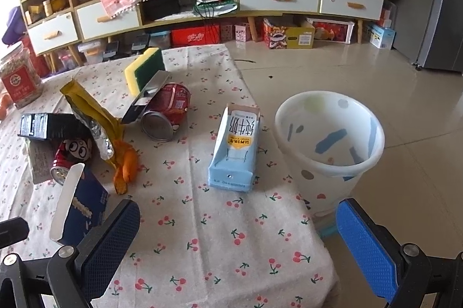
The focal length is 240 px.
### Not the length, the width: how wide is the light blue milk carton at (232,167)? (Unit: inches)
~1.8 inches

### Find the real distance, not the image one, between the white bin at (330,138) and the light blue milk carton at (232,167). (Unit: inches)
~12.4 inches

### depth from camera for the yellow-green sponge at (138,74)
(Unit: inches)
~14.7 inches

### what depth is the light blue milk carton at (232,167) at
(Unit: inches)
~9.6 inches

